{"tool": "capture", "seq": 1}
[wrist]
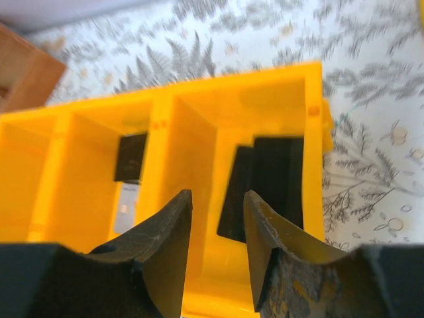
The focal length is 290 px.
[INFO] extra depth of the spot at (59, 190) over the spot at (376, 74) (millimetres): 36
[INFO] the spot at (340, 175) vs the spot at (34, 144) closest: spot at (340, 175)
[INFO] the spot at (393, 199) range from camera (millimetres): 206
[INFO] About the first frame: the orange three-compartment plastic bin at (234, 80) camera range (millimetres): 205
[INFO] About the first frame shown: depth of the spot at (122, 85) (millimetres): 375
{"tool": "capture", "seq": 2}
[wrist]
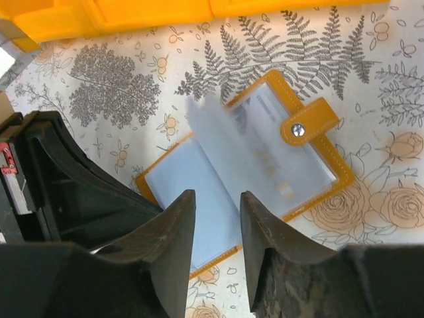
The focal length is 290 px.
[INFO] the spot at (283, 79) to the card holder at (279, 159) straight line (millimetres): 60
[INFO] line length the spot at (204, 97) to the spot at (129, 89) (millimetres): 86
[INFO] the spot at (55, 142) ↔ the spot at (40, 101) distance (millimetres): 194
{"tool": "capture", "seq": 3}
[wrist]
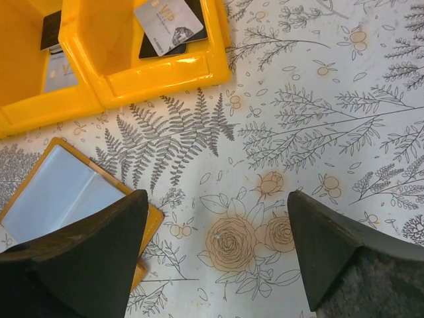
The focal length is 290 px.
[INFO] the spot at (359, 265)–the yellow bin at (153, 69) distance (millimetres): 213
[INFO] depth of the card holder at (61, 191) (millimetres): 286
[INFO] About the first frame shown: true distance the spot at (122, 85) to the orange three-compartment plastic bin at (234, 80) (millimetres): 219
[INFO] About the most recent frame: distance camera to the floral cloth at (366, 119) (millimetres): 217
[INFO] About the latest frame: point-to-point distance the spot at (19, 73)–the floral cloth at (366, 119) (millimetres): 351
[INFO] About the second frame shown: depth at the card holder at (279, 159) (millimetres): 212
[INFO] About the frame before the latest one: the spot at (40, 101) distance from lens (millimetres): 342
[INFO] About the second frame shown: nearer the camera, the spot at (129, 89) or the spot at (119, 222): spot at (119, 222)
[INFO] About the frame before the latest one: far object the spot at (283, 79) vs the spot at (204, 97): spot at (204, 97)
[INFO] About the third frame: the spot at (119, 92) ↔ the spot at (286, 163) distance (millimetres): 157
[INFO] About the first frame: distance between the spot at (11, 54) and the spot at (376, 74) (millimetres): 500
